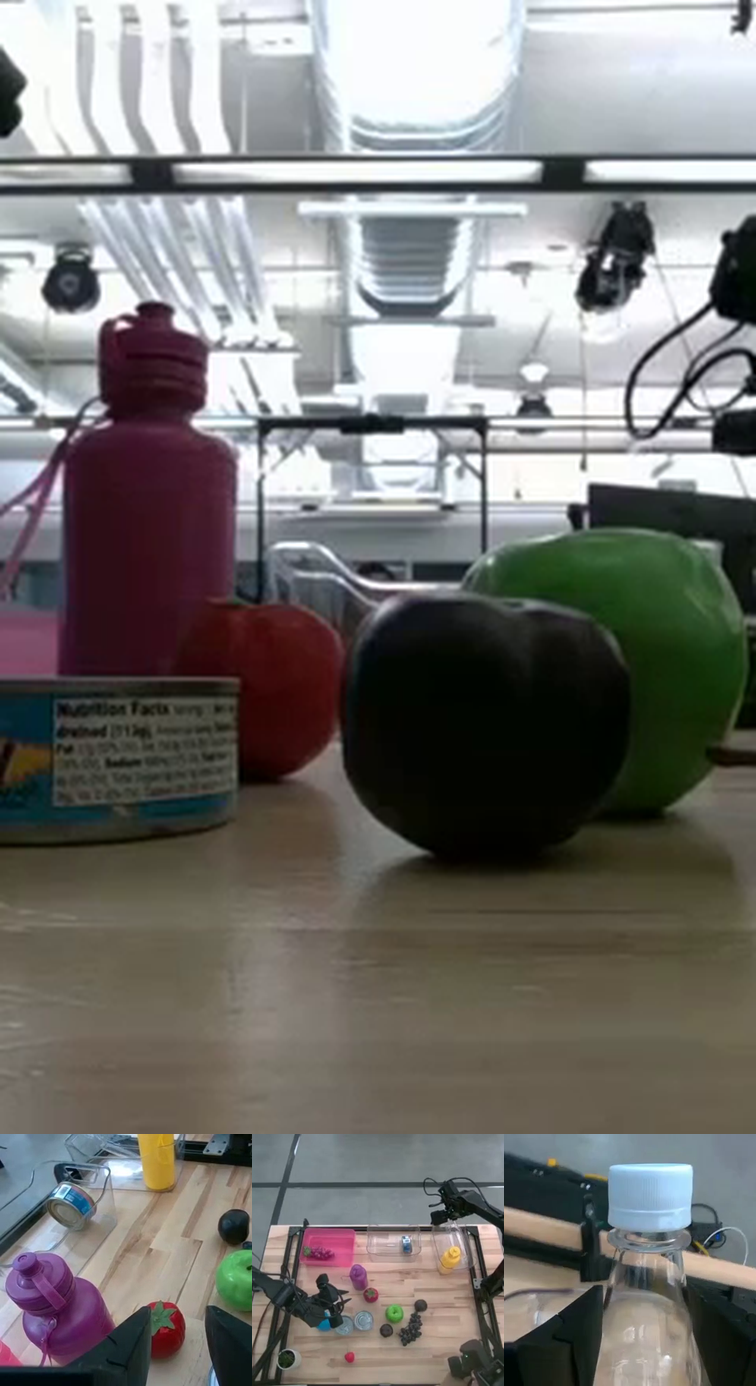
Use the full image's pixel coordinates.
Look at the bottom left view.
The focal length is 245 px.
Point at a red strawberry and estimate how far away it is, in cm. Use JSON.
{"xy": [165, 1328], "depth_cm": 27.3}
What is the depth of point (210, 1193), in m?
0.530
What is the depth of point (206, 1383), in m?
0.288
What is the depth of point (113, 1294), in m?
0.385
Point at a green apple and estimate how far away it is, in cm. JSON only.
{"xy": [248, 1279], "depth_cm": 29.5}
